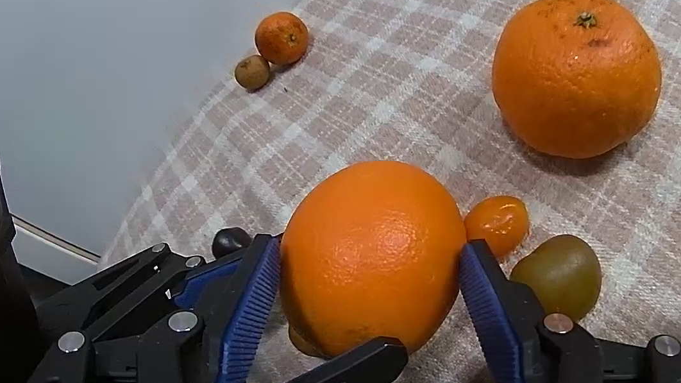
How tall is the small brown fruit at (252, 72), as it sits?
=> 0.7 in.
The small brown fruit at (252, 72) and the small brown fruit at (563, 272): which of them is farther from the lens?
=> The small brown fruit at (252, 72).
